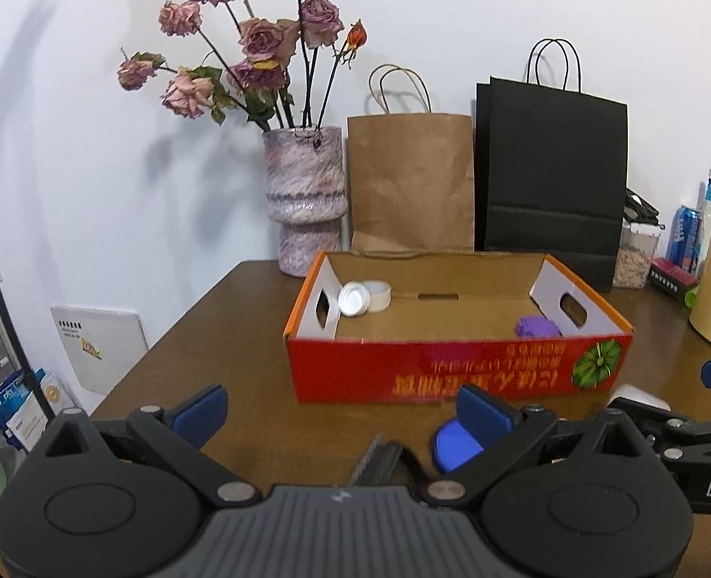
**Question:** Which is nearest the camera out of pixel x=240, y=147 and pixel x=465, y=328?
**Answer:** That would be pixel x=465, y=328.

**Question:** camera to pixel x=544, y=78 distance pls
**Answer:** Its depth is about 19.7 inches.

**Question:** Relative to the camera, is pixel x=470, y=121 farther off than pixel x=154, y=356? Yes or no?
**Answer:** Yes

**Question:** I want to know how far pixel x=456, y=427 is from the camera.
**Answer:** Roughly 10.2 inches from the viewpoint.

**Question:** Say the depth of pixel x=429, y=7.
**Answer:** About 18.7 inches.

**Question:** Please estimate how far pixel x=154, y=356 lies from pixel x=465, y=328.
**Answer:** My estimate is 14.9 inches.

